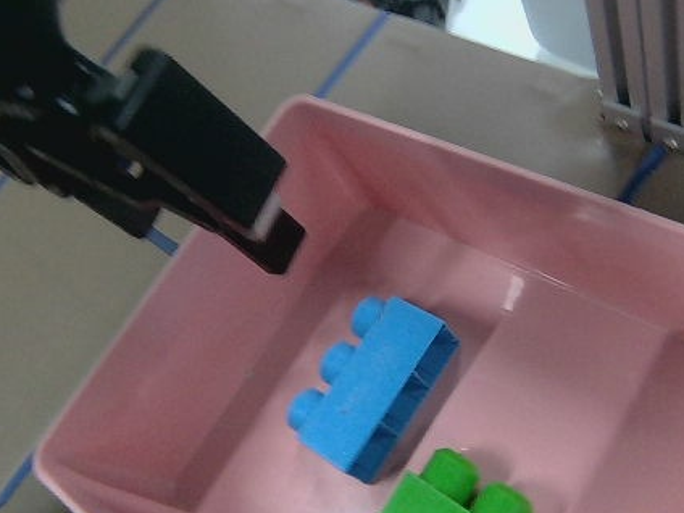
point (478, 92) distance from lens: 19.8 inches.
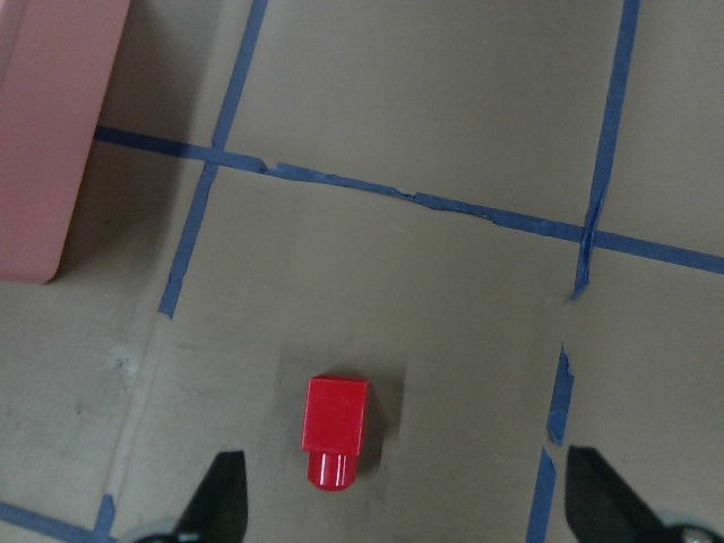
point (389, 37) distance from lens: 13.2 inches.
